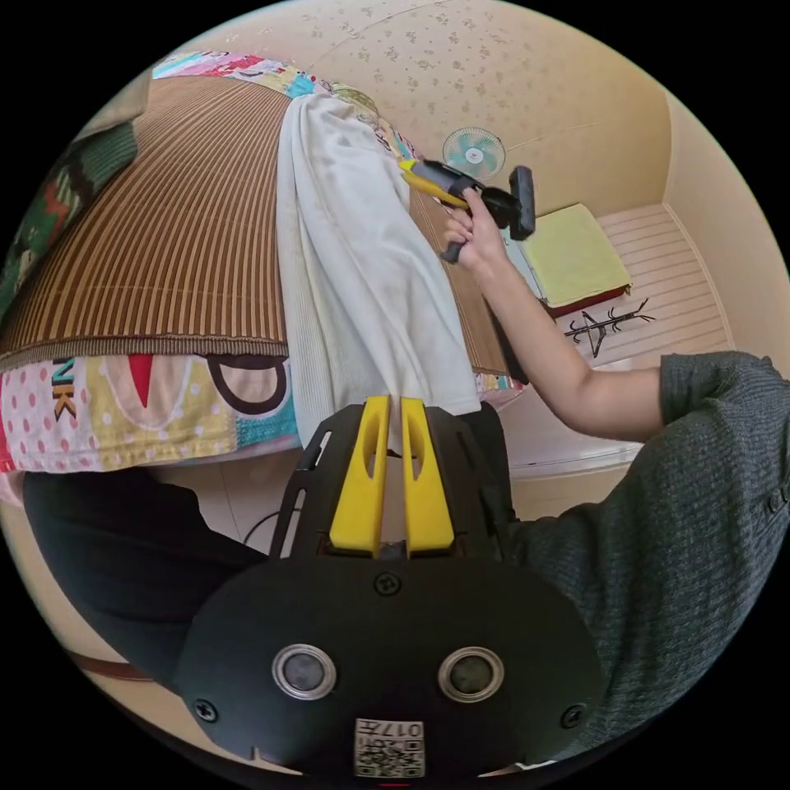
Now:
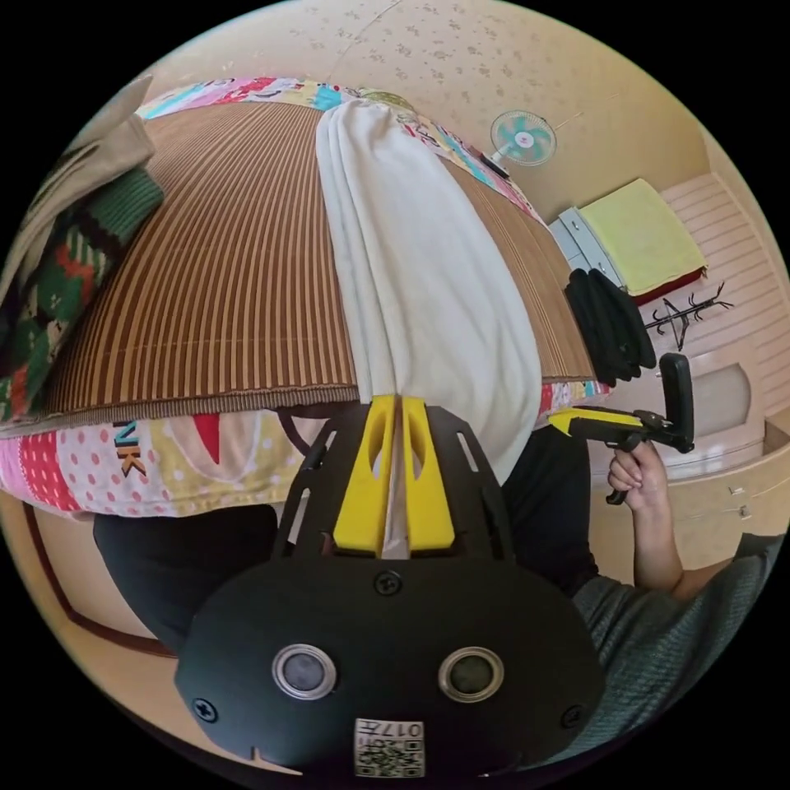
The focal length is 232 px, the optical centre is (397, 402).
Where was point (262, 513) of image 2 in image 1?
[184, 491]
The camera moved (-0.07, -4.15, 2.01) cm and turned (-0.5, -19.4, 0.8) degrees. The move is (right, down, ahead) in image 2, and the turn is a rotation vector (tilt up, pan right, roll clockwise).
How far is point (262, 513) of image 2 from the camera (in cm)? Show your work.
In image 1: (184, 491)
Lens distortion: too large to triangulate
Depth ≈ 28.6 cm
